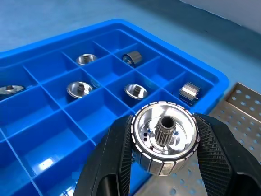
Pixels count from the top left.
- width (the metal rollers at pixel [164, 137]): 32 mm.
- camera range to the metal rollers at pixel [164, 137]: 81 mm.
